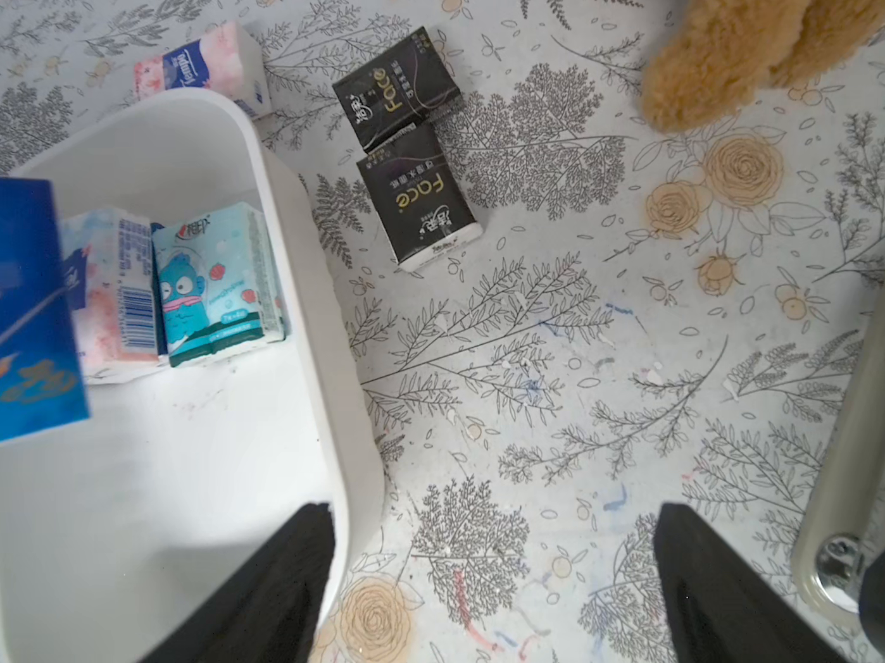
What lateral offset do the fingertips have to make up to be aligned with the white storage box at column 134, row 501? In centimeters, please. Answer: 20.1 left
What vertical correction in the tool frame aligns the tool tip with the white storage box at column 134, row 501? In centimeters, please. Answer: 11.8 down
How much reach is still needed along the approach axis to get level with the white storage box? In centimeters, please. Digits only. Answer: 9.6
